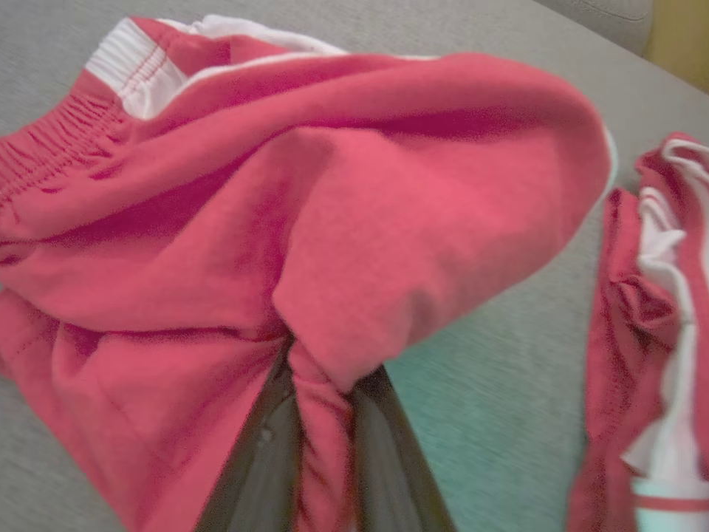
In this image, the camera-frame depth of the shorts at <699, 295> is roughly 15 centimeters.
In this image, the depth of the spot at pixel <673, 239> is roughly 17 centimeters.
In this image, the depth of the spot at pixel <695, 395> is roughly 13 centimeters.
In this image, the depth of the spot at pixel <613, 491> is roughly 13 centimeters.
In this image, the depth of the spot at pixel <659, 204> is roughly 19 centimeters.
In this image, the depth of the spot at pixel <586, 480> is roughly 14 centimeters.
